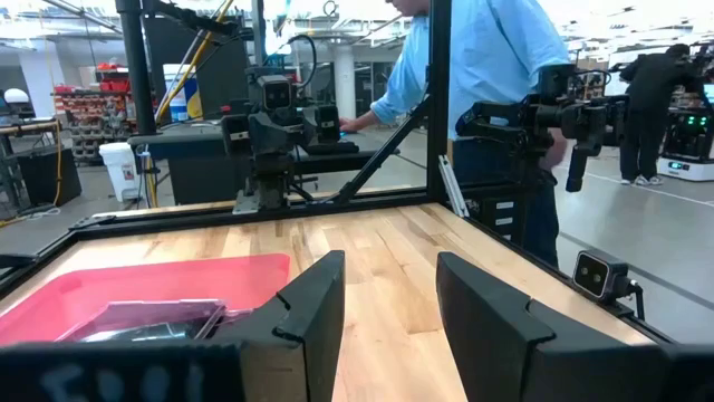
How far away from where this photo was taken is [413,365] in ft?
1.041

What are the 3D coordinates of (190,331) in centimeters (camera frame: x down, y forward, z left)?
(12.6, 35.9, 17.0)

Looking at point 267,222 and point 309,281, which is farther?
point 267,222

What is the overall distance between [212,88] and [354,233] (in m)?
0.724

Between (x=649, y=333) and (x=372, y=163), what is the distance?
1.597 ft

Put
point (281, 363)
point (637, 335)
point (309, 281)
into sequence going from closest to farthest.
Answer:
point (281, 363) < point (309, 281) < point (637, 335)

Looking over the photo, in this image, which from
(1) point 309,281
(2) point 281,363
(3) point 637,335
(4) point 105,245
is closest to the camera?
(2) point 281,363

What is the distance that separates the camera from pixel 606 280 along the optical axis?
1.295 feet

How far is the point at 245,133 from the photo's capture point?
0.568 metres

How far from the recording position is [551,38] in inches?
31.18

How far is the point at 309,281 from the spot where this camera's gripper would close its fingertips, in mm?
35

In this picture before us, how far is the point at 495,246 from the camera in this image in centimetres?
55.2

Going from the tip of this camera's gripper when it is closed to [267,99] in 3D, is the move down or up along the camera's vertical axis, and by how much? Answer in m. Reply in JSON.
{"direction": "up", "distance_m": 0.178}

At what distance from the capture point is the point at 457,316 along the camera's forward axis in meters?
0.089

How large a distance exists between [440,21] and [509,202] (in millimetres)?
393

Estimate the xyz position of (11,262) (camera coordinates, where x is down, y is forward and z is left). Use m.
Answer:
(0.077, 0.471, 0.459)

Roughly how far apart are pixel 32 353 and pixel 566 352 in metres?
0.065

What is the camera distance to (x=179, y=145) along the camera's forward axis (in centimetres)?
84.4

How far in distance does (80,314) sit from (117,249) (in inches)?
7.67

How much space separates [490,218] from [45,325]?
0.729 m

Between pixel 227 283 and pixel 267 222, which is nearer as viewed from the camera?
pixel 227 283

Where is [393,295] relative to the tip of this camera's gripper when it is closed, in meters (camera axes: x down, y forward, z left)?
(0.087, 0.313, -0.029)

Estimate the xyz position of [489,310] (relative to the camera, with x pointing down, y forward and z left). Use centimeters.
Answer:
(2.1, 7.3, -2.6)

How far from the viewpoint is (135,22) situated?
0.807m

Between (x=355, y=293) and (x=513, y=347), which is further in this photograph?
(x=355, y=293)

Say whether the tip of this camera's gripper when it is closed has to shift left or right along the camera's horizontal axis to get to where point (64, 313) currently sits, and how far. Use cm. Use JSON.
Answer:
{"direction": "left", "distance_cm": 32.1}

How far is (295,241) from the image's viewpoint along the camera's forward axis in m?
0.570
